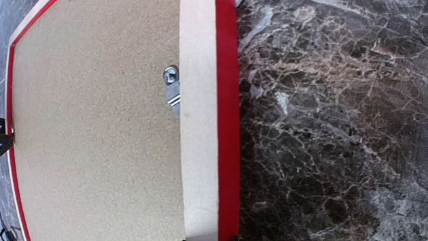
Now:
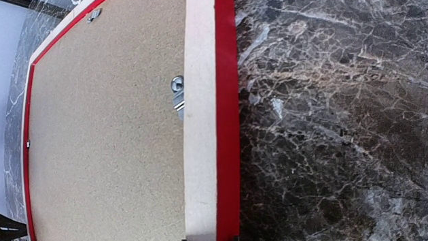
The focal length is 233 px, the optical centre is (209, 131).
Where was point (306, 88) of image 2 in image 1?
[314, 83]
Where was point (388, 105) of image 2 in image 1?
[399, 105]
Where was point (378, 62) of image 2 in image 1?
[391, 58]
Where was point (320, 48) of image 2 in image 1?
[330, 39]
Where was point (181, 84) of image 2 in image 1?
[175, 75]
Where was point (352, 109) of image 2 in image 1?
[362, 107]
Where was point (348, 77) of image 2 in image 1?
[360, 72]
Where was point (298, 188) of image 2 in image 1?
[303, 187]
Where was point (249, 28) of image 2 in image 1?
[250, 12]
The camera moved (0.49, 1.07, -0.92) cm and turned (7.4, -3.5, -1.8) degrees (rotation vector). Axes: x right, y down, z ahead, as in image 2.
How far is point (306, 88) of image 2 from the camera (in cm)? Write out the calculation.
Match in image 1: (314, 83)
Lens distortion: too large to triangulate
Estimated depth ≈ 8.8 cm
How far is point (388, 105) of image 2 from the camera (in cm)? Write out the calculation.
Match in image 1: (399, 105)
Lens distortion: too large to triangulate
Estimated depth ≈ 6.9 cm
